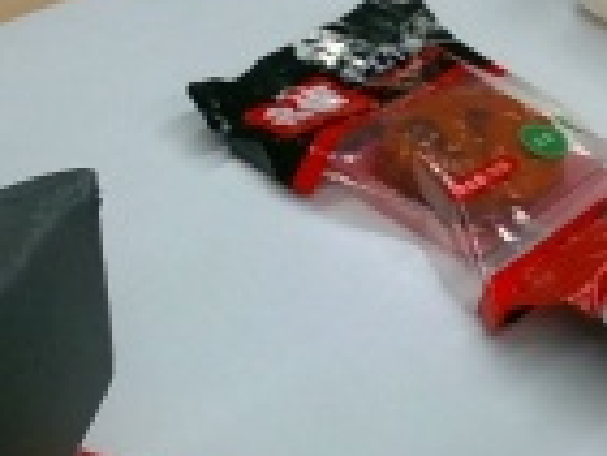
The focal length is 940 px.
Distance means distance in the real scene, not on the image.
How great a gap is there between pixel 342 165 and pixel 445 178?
38 mm

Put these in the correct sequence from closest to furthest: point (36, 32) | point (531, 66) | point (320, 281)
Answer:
point (320, 281) < point (531, 66) < point (36, 32)

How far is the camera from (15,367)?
0.269 ft

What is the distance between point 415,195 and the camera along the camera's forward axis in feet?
0.995

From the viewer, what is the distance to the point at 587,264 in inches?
10.04

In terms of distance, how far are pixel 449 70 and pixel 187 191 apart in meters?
0.113

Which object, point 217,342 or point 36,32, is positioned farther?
point 36,32

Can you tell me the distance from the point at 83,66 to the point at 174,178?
0.088 metres

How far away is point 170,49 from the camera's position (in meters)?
0.400

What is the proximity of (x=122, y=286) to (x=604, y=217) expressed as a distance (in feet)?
0.496

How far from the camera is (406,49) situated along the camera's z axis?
1.239 feet

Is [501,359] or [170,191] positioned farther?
[170,191]

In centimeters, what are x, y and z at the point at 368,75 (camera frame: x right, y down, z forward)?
(2.6, -5.9, 36.4)

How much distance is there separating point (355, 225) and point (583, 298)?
92 mm

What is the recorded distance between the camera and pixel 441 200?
0.293m

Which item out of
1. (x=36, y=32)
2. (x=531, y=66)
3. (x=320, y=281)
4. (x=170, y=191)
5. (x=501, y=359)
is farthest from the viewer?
(x=36, y=32)

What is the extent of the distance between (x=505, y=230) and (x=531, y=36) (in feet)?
0.487

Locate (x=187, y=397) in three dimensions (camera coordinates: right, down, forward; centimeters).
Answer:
(-3.2, 4.7, 25.7)

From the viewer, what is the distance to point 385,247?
11.97 inches

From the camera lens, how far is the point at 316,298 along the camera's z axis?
287mm

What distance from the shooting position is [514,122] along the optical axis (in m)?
0.318

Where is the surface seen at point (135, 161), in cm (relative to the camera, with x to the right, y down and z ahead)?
(-6.0, -2.4, 34.1)
